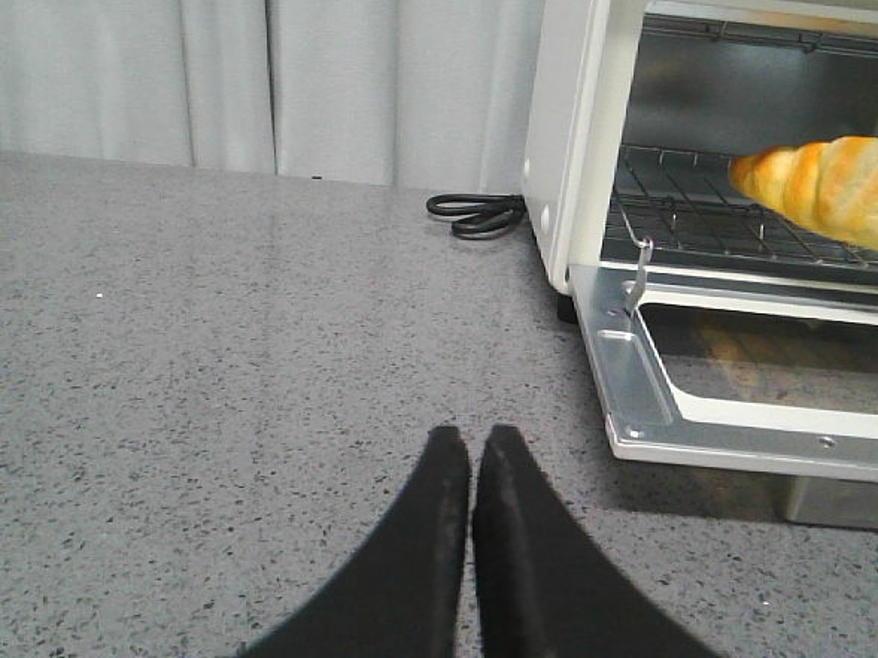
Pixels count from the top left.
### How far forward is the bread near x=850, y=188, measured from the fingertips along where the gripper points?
About 0.268m along the axis.

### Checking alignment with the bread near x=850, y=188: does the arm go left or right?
That's right.

